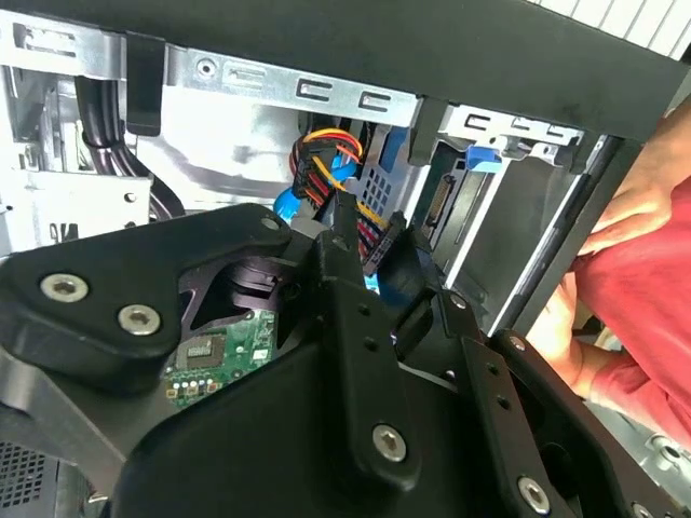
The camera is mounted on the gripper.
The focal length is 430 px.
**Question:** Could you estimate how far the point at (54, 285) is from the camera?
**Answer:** 6.5 centimeters.

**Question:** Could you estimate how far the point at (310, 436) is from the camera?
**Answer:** 6.7 centimeters.

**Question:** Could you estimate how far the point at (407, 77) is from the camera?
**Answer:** 14.0 centimeters.

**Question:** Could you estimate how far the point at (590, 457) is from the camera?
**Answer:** 8.5 centimeters.

